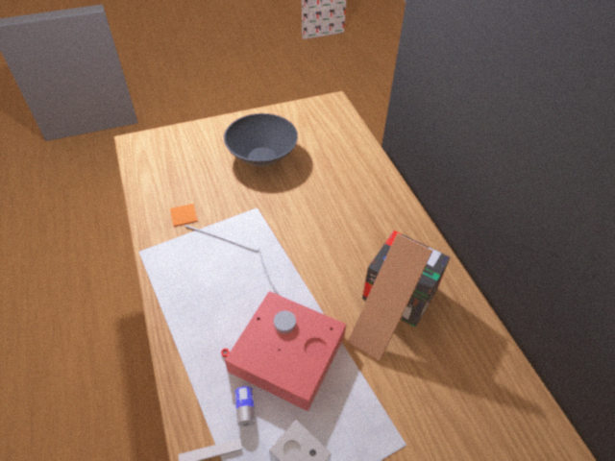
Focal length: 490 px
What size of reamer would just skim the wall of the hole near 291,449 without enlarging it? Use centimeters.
2.2
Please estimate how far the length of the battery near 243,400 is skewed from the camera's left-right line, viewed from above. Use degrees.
81
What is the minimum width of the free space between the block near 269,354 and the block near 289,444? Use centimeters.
4.2
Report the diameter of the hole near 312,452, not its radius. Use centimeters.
0.9
